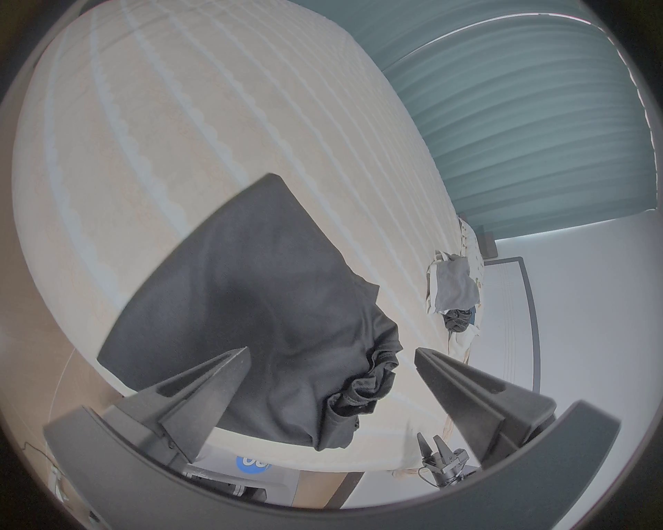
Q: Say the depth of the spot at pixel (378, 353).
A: 23.7 centimeters
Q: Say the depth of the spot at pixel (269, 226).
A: 16.1 centimeters
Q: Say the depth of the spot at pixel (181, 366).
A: 9.7 centimeters
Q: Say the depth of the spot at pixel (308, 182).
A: 21.9 centimeters
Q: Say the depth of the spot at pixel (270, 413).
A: 13.1 centimeters
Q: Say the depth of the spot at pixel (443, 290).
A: 44.2 centimeters
